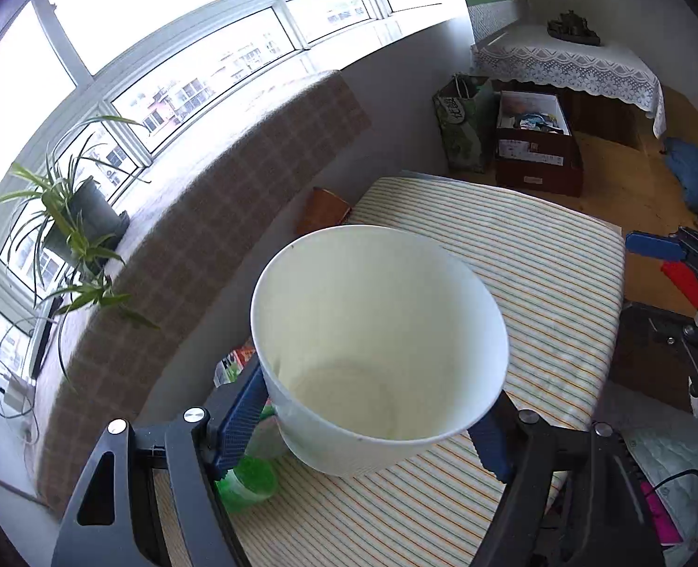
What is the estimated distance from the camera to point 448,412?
88 millimetres

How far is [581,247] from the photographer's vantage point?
0.860 ft

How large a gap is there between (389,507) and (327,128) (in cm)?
50.9

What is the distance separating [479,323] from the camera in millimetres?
87

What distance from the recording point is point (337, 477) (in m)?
0.238

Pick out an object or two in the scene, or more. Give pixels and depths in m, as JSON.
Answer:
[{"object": "striped table", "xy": [521, 249], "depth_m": 0.299}, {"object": "large cream paper cup", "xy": [376, 342], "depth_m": 0.121}]

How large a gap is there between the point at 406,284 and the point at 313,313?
3.7 centimetres

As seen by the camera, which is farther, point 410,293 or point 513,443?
point 410,293

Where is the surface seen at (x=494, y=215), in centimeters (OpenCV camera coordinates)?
(19.1, -9.0, 33.9)

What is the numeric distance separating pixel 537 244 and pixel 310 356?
30.8cm

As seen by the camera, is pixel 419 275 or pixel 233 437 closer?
pixel 233 437

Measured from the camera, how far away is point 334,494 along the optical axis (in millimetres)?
227

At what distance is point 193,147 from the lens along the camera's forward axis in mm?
461

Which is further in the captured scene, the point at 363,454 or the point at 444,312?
the point at 444,312

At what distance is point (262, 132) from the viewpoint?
1.134 ft

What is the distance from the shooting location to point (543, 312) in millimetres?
248

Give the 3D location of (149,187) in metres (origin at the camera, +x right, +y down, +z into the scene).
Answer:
(-0.399, -0.190, 0.451)

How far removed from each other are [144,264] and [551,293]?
1.530 feet
